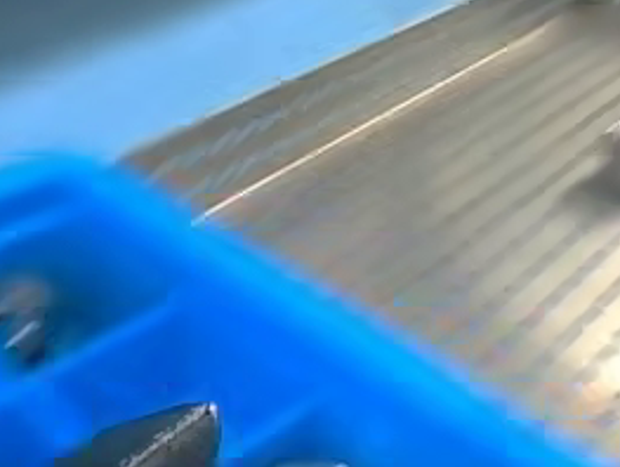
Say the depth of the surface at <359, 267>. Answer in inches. 14.2in
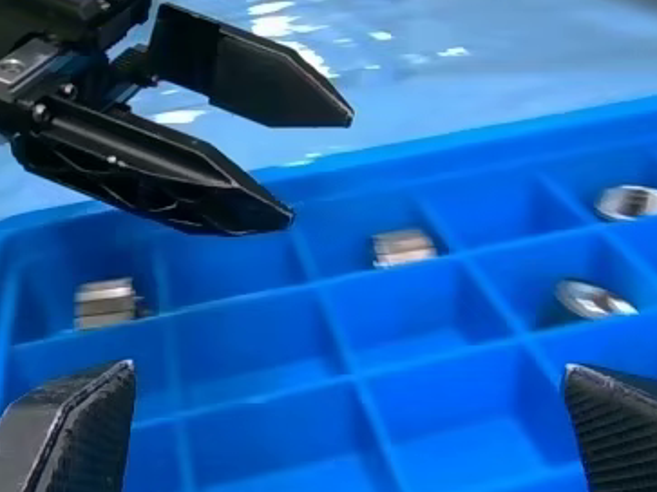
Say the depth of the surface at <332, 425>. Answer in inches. 8.5in
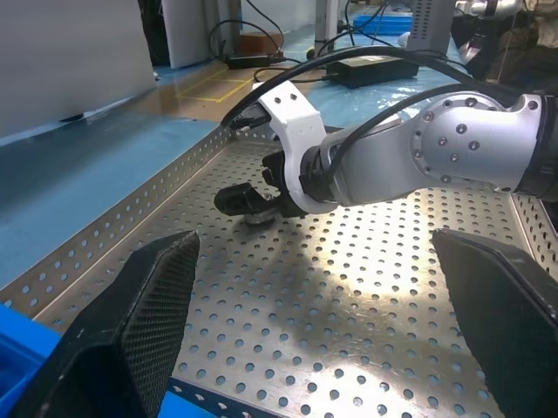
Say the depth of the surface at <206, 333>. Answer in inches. 10.3in
